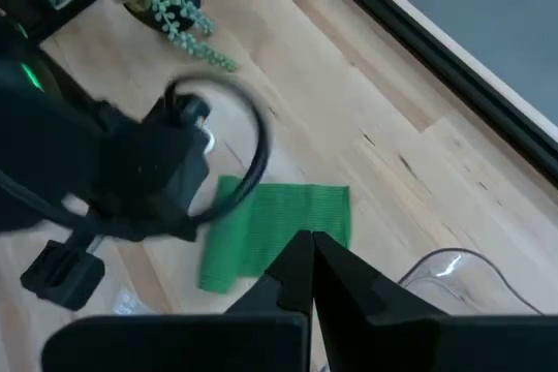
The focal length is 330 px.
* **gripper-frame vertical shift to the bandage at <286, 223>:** down 0.104 m
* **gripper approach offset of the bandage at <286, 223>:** 0.221 m
